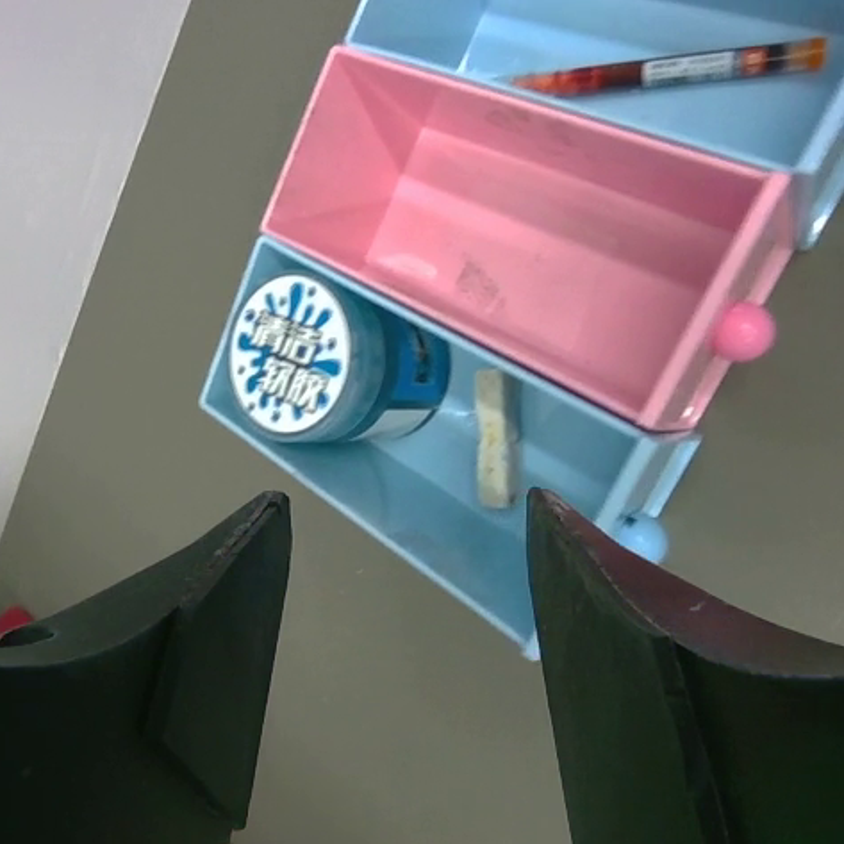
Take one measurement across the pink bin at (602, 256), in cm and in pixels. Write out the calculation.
Physical size ≈ 18.0 cm
Edge pixels: (282, 175), (769, 316)
Apparent size = √((769 - 282)² + (316 - 175)²) = 507 px
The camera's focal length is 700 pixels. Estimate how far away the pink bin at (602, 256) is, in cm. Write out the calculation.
Depth = focal length × physical size / apparent size = 700 × 18.0 / 507 = 24.9 cm
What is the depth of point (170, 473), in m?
0.39
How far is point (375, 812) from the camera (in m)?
0.32
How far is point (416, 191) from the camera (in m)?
0.32
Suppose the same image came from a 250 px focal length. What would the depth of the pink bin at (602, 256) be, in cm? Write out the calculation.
Depth = focal length × physical size / apparent size = 250 × 18.0 / 507 = 8.9 cm
